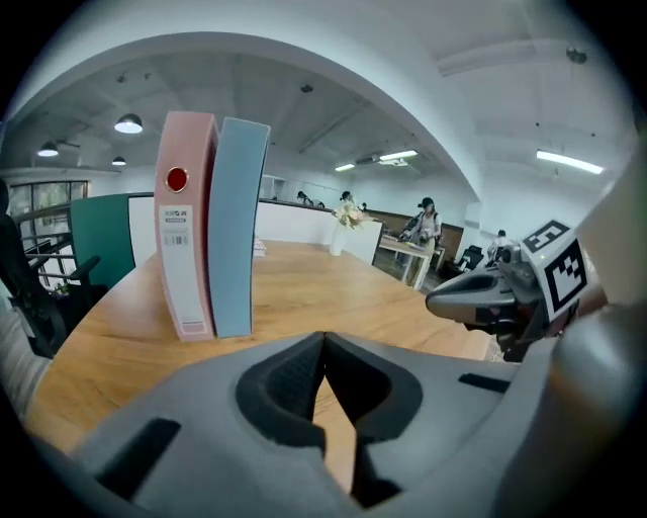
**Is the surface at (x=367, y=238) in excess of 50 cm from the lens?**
yes

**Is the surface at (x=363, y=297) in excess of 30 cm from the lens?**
yes

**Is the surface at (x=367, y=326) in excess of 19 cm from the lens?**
yes

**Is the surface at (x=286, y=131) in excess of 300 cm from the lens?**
yes

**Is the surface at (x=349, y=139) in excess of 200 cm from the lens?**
yes

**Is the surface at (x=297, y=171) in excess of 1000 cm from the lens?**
no

